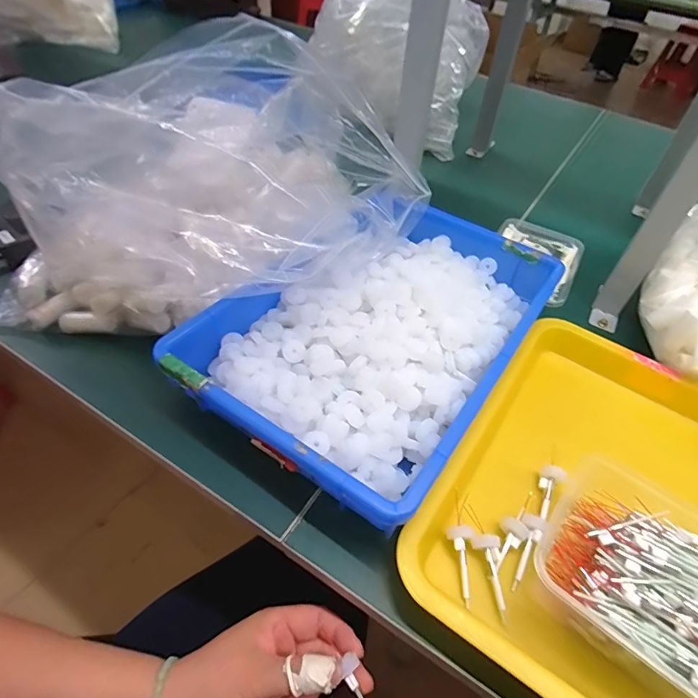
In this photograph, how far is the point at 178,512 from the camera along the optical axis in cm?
105.3

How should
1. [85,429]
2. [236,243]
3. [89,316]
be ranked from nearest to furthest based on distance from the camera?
[236,243] < [89,316] < [85,429]

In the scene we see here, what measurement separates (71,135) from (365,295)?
10.97 inches

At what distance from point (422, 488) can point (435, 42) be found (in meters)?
0.47

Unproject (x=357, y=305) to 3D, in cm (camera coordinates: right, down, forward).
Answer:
(1.0, -4.2, 43.2)

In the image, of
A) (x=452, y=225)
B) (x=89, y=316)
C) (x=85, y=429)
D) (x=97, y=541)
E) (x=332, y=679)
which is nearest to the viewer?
(x=332, y=679)

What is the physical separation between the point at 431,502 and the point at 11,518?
1.11m

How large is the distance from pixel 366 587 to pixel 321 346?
19.6cm

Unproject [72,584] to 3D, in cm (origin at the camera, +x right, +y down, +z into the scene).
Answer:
(-59.3, 50.7, 96.8)

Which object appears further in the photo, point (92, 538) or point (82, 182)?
point (92, 538)

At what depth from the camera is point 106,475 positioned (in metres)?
1.08

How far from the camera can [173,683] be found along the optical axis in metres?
0.30

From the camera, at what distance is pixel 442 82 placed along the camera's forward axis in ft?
2.51

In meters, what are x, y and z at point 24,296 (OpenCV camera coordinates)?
(-0.314, -0.051, 0.444)

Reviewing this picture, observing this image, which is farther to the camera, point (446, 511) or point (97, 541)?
point (97, 541)

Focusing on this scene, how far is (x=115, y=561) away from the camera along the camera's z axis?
1.00 metres

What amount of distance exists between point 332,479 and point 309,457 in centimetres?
2.2

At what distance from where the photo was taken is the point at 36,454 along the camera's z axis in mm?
1111

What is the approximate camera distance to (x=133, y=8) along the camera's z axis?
49.41 inches

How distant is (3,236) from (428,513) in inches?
21.06

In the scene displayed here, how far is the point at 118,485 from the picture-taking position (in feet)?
3.51

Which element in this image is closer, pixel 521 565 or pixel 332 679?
pixel 332 679

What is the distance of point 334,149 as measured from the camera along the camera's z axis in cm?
47.8
